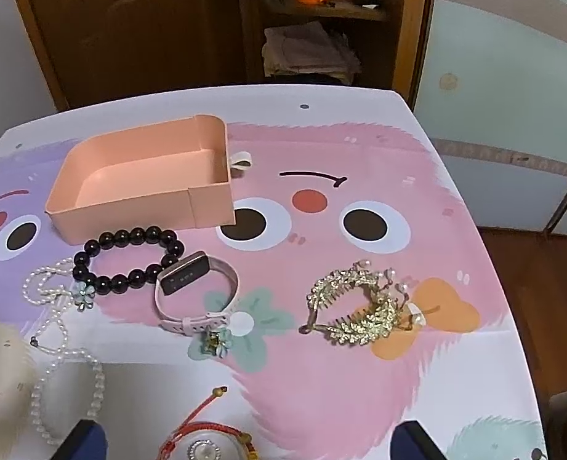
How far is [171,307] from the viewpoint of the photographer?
11.00 inches

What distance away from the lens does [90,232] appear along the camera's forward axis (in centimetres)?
32.0

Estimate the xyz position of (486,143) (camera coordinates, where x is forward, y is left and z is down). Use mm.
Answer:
(1018, -613, -295)

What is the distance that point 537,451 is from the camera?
197 millimetres

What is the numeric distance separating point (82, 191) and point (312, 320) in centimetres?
29.3

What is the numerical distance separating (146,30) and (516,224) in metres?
1.612

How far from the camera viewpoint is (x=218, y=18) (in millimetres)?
1307

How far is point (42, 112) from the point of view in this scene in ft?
4.369

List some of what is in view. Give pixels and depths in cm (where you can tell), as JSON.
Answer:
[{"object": "empty pink box", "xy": [149, 181], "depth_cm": 38.7}, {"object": "gold hair comb", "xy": [361, 304], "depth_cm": 28.5}, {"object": "pearl necklace", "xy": [61, 355]}, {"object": "black bead bracelet", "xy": [133, 261]}, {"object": "pink wristband", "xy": [195, 295], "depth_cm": 28.8}]

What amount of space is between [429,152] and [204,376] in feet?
1.223

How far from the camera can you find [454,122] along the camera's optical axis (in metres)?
0.971

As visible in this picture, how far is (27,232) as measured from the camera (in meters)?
0.345

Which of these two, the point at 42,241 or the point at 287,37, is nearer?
the point at 42,241

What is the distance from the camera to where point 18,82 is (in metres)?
1.130

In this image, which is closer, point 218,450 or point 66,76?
point 218,450

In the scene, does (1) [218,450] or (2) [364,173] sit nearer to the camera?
(1) [218,450]

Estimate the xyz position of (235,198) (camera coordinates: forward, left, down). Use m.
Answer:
(0.369, 0.046, -0.032)

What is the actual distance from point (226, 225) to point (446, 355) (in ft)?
0.718
